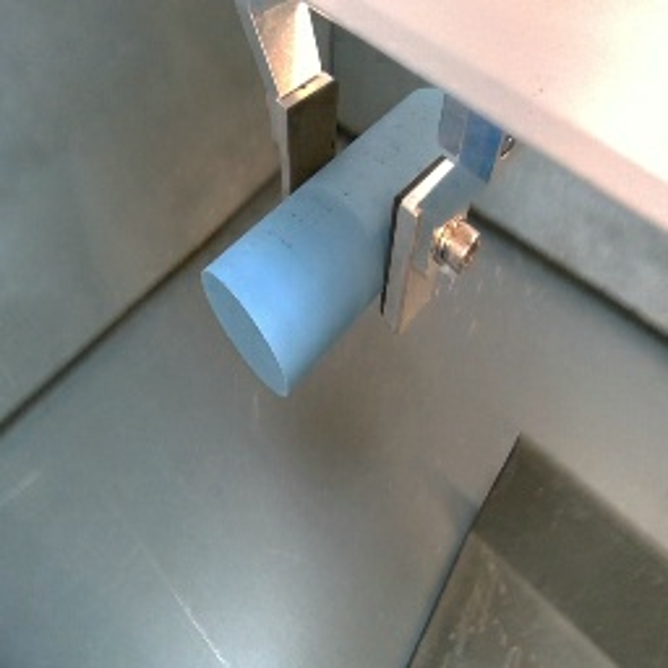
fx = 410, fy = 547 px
Query: Now find how far point [632, 429] is from point [202, 337].
A. 118 mm
B. 244 mm
C. 57 mm
Result: B
Query: how far past point [463, 583] is point [632, 429], depth-wise
A. 87 mm
B. 41 mm
Result: B
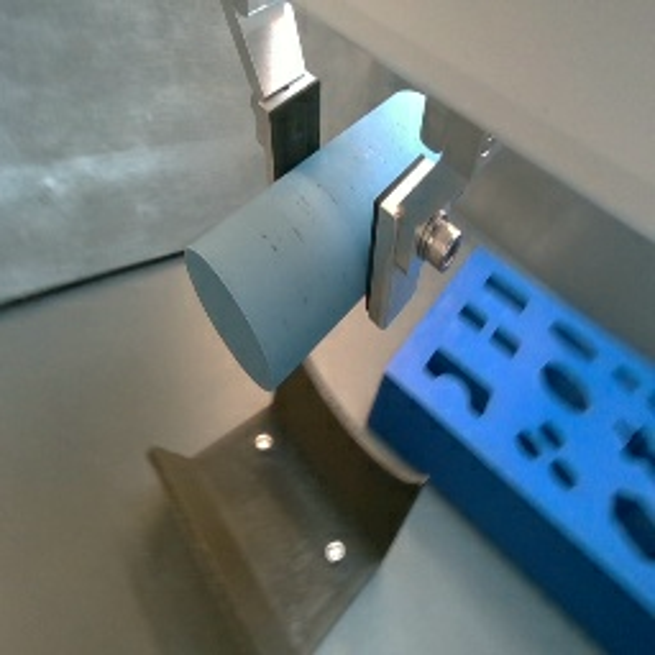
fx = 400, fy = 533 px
Query: Now find how far point [402, 277] is from point [298, 438].
A. 134 mm
B. 412 mm
C. 284 mm
D. 195 mm
Result: D
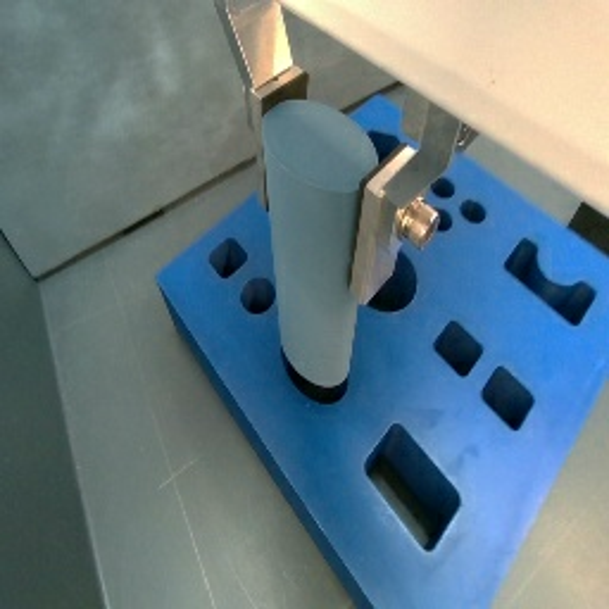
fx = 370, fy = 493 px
Query: Now find how far point [403, 74] is from point [139, 201].
A. 307 mm
B. 195 mm
C. 482 mm
Result: A
